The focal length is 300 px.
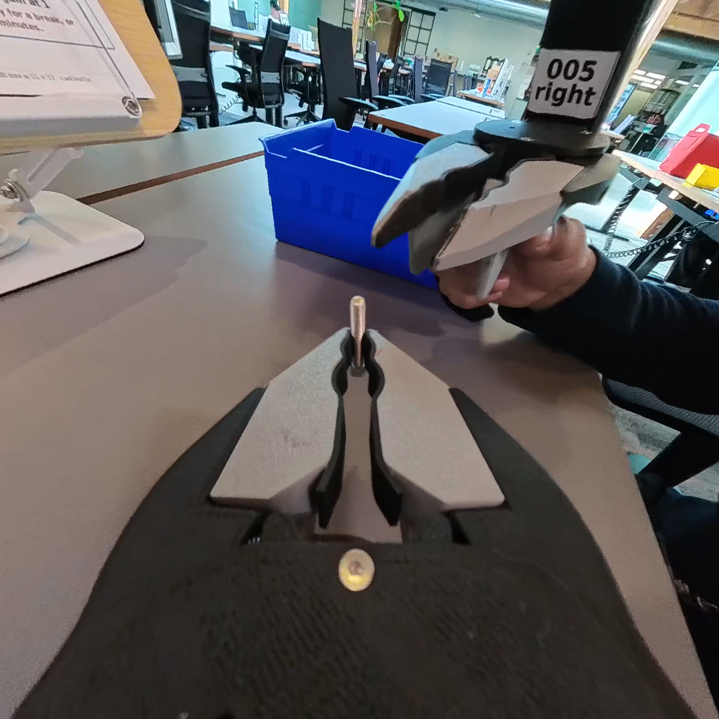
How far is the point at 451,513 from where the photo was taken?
2.47 inches

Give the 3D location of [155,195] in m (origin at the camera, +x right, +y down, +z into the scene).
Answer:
(-0.266, -0.213, 0.393)

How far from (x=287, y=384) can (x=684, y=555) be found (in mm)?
402

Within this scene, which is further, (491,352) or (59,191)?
(59,191)

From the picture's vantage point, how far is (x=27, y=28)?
18.6 cm

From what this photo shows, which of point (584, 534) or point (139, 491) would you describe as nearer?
point (584, 534)

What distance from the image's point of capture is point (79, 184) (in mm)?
376

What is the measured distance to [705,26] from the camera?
4580 mm

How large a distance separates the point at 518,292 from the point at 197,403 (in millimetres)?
244

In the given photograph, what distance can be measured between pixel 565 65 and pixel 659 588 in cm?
29.2

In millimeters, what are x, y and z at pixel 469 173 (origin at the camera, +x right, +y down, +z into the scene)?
(55, -93, 151)

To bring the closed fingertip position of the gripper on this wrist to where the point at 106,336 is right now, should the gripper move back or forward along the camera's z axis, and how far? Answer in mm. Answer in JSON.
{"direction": "forward", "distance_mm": 69}

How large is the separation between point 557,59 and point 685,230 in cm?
251.9

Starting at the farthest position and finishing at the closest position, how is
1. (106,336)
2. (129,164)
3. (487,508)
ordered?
1. (129,164)
2. (106,336)
3. (487,508)

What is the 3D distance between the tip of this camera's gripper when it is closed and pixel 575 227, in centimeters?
16.2

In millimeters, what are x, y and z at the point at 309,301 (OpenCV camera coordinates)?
(-49, -57, 296)

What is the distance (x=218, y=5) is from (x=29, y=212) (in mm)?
7117

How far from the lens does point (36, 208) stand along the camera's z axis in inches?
12.31

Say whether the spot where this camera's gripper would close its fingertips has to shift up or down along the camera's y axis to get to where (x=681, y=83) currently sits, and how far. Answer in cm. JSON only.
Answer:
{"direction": "up", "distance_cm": 439.6}

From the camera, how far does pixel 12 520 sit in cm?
13.8

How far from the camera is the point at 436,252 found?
0.175 metres

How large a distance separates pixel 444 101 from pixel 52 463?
3807 mm

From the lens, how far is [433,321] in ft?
1.018

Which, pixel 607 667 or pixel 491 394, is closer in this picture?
pixel 607 667

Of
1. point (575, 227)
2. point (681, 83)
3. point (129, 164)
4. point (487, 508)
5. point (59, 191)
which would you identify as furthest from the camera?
point (681, 83)

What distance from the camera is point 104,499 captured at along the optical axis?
5.93 inches

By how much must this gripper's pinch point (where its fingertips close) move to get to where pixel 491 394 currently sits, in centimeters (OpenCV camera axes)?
(11.1, 4.4, 9.9)
